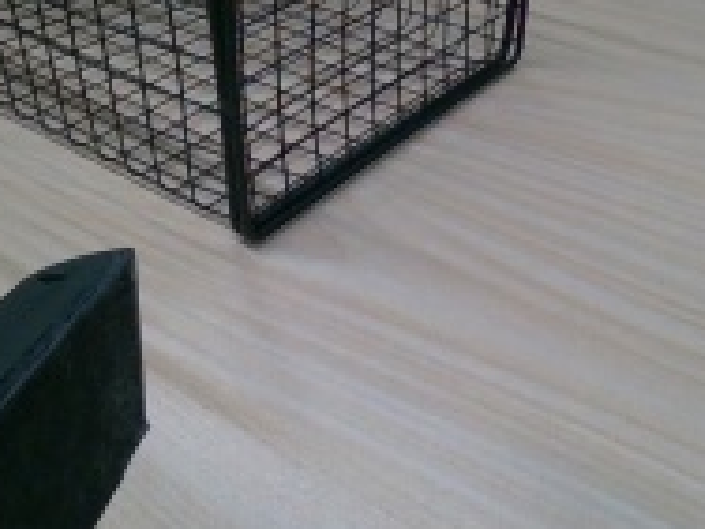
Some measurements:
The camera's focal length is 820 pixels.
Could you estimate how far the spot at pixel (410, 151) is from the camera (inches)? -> 9.9 in.
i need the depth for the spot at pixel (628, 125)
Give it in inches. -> 10.6 in.
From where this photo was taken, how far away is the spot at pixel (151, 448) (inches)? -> 6.5 in.
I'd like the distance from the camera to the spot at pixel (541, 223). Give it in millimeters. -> 226 mm.
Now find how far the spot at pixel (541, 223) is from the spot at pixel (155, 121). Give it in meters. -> 0.126 m.
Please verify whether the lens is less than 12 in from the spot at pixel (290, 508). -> Yep.
